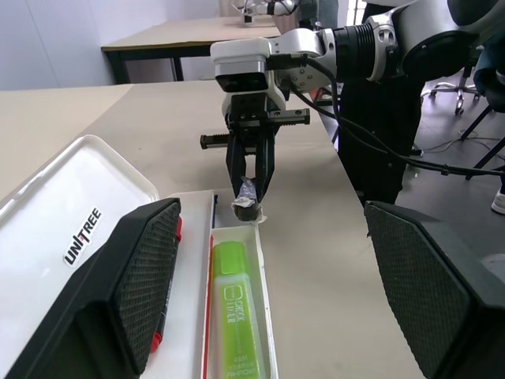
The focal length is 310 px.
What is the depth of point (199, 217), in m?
0.287
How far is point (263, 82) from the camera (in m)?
0.256
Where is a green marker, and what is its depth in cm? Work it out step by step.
Location: (237, 335)
Edges: (213, 315), (254, 309)
Apparent size = √((254 - 213)² + (315 - 309)²) = 41 px
Physical size ≈ 2.6 cm
Distance from the camera = focal length · physical size / apparent size = 310 · 2.6 / 41 = 19.7 cm
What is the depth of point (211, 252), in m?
0.242
